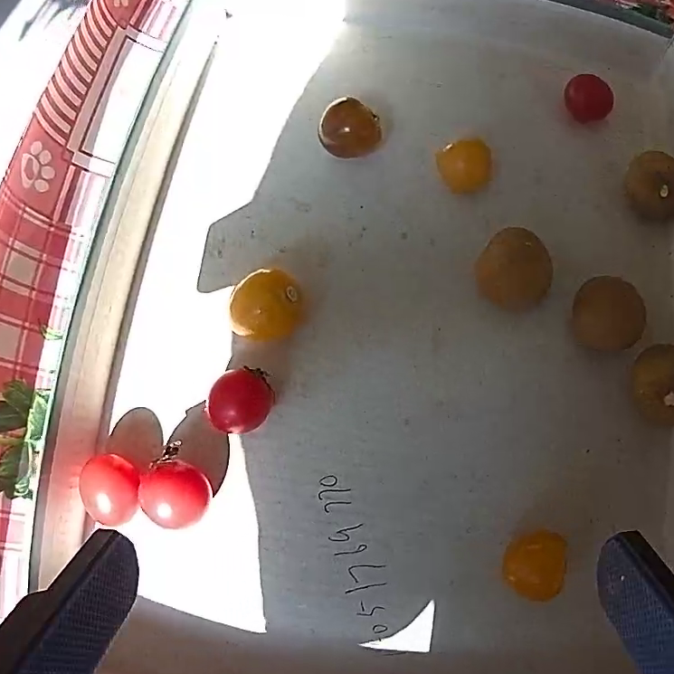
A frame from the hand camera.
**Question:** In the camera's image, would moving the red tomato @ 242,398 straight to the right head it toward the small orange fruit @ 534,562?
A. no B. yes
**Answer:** B

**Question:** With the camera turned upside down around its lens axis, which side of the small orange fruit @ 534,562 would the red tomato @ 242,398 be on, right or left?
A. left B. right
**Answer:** B

